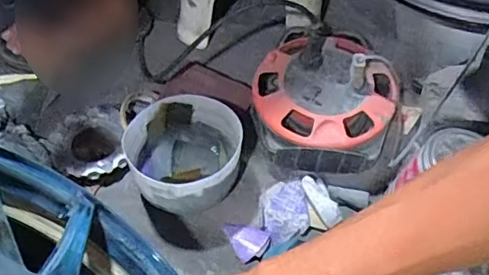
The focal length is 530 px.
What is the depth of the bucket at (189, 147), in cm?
76.1
